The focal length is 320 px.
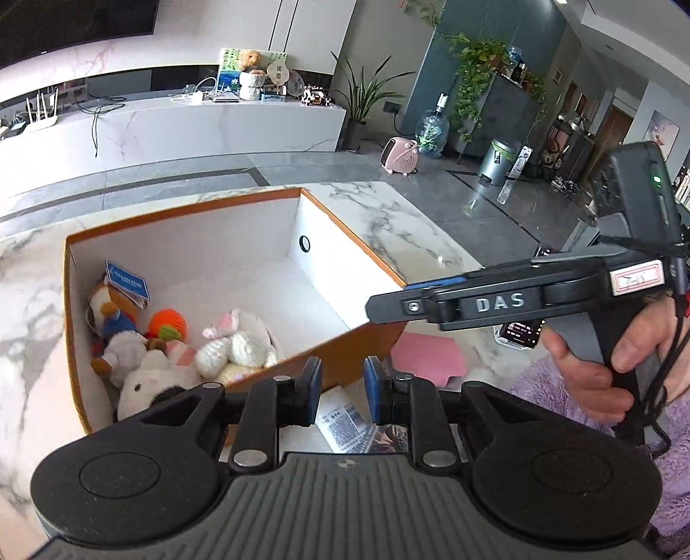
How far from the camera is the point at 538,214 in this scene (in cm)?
251.9

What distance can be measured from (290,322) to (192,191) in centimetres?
118.6

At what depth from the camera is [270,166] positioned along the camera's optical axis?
1.625m

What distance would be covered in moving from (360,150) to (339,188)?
166.5cm

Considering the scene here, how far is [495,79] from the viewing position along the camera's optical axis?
6.991 ft

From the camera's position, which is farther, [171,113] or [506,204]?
[506,204]

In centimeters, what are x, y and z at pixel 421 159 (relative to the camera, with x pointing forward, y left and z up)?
(243.6, -62.2, 105.3)

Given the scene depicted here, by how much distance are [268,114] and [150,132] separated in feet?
2.180

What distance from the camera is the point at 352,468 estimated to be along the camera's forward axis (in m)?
0.056

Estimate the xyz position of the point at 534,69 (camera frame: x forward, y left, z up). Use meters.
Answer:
(2.498, -2.110, 2.438)

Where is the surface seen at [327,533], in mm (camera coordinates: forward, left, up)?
(41, 3, -40)

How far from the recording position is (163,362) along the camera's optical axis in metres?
0.220

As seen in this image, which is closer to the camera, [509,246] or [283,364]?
[283,364]

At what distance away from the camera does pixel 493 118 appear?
2486 mm

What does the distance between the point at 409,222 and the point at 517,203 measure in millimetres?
2412

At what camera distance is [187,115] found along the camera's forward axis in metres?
1.318

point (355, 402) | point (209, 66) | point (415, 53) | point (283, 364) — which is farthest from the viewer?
point (415, 53)

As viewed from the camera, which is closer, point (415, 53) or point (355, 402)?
point (355, 402)

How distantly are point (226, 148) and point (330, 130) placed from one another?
0.678 m

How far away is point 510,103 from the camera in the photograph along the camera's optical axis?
2440mm

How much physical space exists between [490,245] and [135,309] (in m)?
1.755

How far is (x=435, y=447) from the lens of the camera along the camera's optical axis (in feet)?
0.201

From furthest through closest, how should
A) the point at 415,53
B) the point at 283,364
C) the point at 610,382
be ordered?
the point at 415,53 > the point at 283,364 > the point at 610,382
